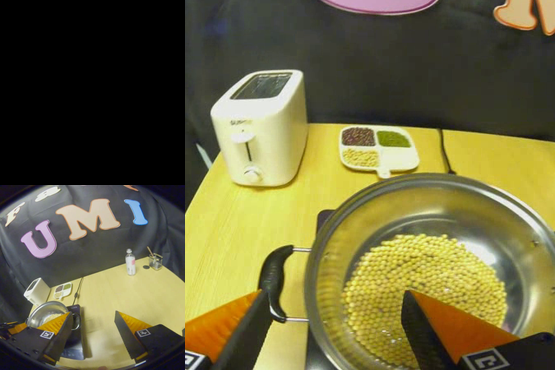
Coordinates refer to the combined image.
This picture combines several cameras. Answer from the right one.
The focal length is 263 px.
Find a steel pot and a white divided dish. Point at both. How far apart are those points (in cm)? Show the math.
Steel pot: at (439, 279), depth ≈ 25.7 cm
White divided dish: at (380, 150), depth ≈ 51.2 cm
Difference in the image plane ≈ 19.9 cm
Depth difference = 51.2 − 25.7 = 25.5 cm
Distance = √(difference in the image plane² + depth difference²) = √(19.9² + 25.5²) = 32.3 cm
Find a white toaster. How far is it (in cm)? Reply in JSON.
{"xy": [261, 127], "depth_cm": 35.7}
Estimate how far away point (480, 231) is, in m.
0.283
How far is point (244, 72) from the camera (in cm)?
52.0
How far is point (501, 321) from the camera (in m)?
0.211
